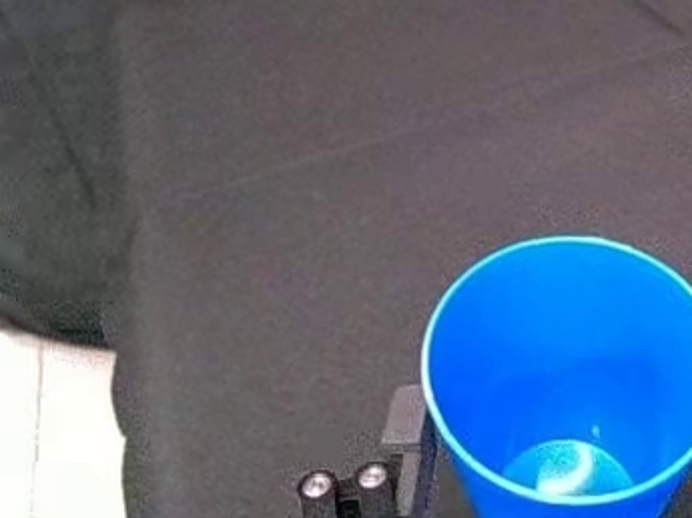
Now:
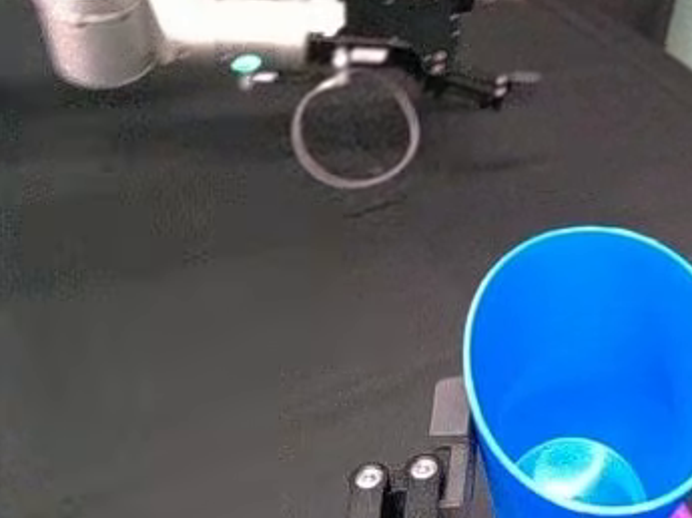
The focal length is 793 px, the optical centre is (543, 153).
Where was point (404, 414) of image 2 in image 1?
[562, 115]
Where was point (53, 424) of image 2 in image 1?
[178, 116]
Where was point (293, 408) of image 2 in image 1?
[435, 107]
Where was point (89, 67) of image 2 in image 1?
out of view
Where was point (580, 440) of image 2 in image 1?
moved
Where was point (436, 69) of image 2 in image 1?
out of view
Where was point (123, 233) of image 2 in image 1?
out of view
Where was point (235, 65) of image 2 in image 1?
out of view
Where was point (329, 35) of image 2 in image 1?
out of view
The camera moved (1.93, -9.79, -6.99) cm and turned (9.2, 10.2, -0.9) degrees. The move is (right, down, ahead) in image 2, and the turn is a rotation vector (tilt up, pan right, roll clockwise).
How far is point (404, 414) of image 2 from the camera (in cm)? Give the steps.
Same point in image 1: (562, 115)
Lens distortion: small
Without the rotation = (562, 115) rotated by (-9.2, -10.2, 0.9) degrees = (419, 243)
Parallax in y = 243 − 414 = -171 px
Pixels from centre = 243 − 153 = 90 px
Depth = (focal length × move down − pixels from centre × move ahead) ÷ parallax = (793 × (-9.79) − 90 × (-6.99)) ÷ (-171) = (-7763.47 − (-629.1)) ÷ (-171) = -7134.37 ÷ (-171) = 41.7 cm
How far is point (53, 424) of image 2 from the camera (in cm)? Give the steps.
Same point in image 1: (178, 116)
Lens distortion: small
Without the rotation = (178, 116) rotated by (-9.2, -10.2, 0.9) degrees = (-14, 239)
Parallax in y = 239 − 424 = -185 px
Pixels from centre = 239 − 153 = 86 px
Depth = (focal length × move down − pixels from centre × move ahead) ÷ parallax = (793 × (-9.79) − 86 × (-6.99)) ÷ (-185) = (-7763.47 − (-601.14)) ÷ (-185) = -7162.33 ÷ (-185) = 38.7 cm
